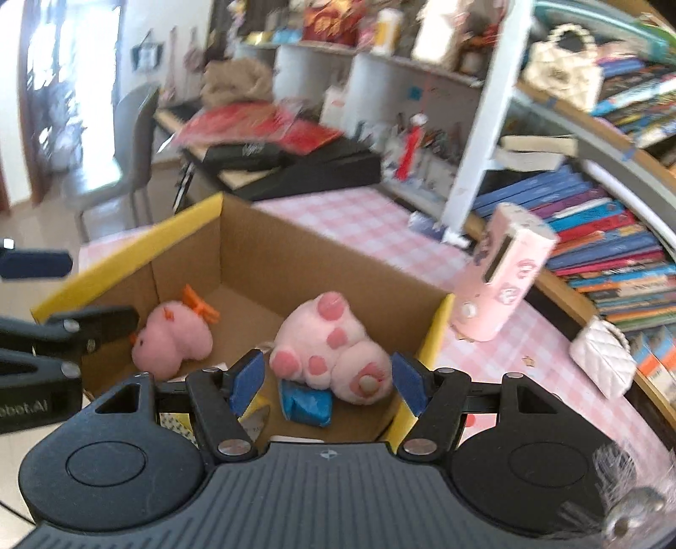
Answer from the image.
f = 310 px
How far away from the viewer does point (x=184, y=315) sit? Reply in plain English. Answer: Along the camera's viewing axis, point (x=184, y=315) is 0.254 metres out.
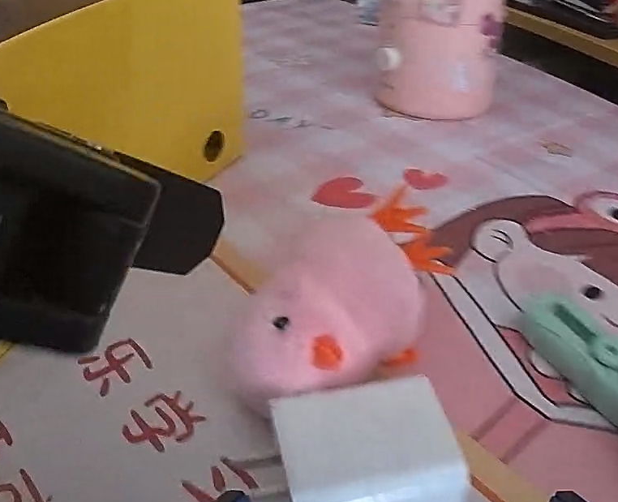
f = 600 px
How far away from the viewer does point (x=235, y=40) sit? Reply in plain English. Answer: Along the camera's viewing axis, point (x=235, y=40) is 0.313 metres out.
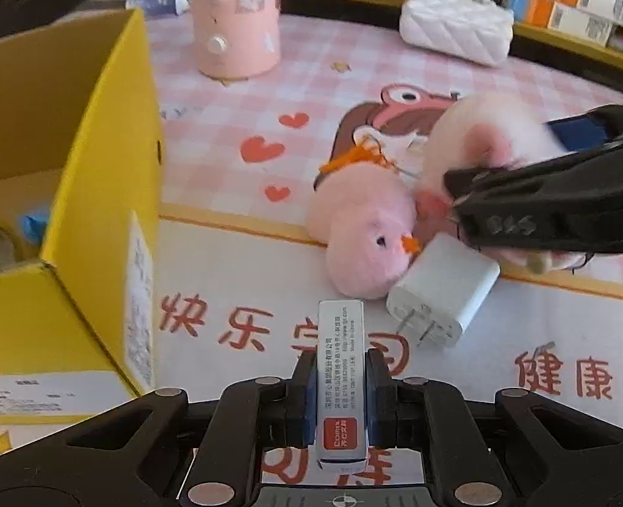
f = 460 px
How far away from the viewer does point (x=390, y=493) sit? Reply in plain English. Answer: Along the camera's viewing axis, point (x=390, y=493) is 0.060 metres out.
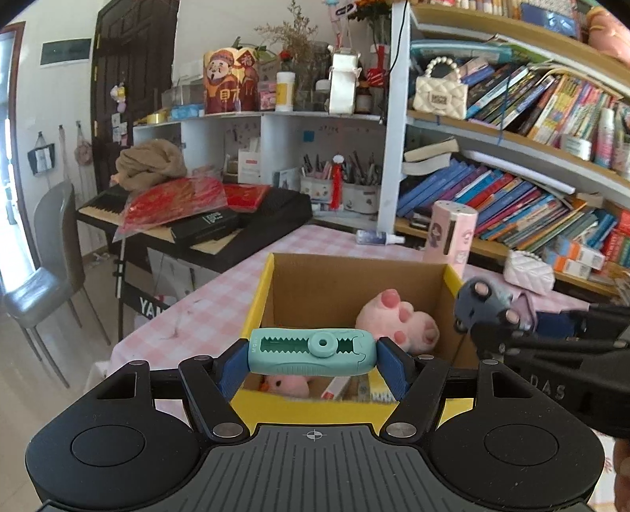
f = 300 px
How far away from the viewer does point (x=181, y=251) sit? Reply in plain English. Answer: Along the camera's viewing axis, point (x=181, y=251) is 0.629 metres out.
